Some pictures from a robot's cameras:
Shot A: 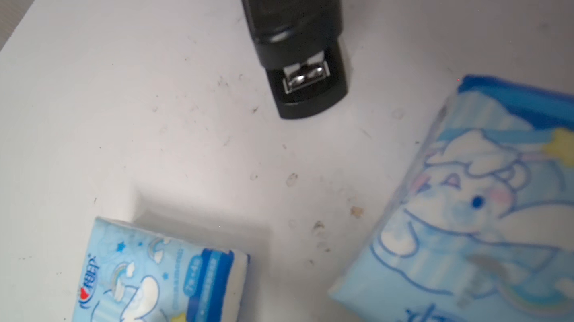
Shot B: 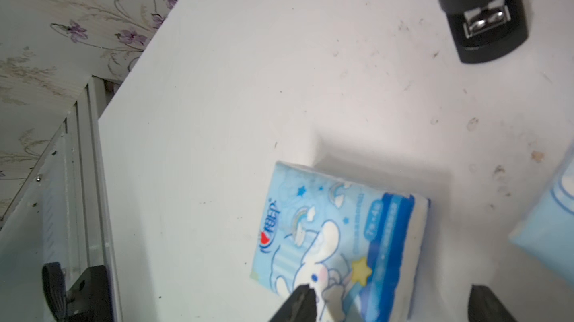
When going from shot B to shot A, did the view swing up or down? up
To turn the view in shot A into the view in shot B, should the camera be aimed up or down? down
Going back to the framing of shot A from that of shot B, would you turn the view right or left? right
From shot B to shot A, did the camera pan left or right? right
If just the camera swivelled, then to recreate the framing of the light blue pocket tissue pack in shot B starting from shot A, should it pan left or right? left
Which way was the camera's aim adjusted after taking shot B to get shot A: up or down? up
